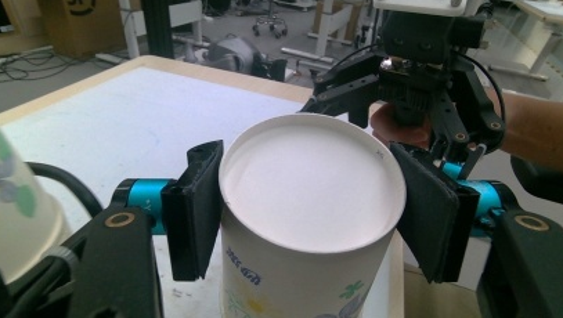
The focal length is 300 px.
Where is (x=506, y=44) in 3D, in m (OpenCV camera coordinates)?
(2.507, -1.269, 3.342)

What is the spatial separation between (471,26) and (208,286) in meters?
0.261

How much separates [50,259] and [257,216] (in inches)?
1.86

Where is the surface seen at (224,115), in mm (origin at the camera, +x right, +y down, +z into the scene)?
(-89, -69, 472)

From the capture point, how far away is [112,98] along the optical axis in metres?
0.479

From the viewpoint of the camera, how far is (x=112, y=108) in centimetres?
45.5

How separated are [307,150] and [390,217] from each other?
34mm

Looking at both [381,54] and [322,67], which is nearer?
[381,54]

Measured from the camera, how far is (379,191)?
0.090 m

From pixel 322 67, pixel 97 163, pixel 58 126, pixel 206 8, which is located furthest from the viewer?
pixel 206 8

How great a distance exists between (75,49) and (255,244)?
2.679 metres

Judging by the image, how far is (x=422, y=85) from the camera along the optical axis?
21.0 centimetres

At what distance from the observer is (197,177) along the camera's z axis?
0.258ft

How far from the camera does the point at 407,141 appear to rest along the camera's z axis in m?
0.255

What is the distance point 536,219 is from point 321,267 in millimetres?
51

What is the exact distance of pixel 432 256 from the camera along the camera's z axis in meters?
0.077

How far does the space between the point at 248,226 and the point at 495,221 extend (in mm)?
59

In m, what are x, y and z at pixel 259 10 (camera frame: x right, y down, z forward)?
(-0.280, -1.878, 3.783)

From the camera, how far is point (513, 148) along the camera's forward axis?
0.288 meters

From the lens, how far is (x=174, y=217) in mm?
74

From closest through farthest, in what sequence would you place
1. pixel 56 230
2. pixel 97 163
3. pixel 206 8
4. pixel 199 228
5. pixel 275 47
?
1. pixel 199 228
2. pixel 56 230
3. pixel 97 163
4. pixel 275 47
5. pixel 206 8

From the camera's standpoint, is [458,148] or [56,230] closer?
[56,230]

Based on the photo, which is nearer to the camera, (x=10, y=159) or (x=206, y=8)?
(x=10, y=159)
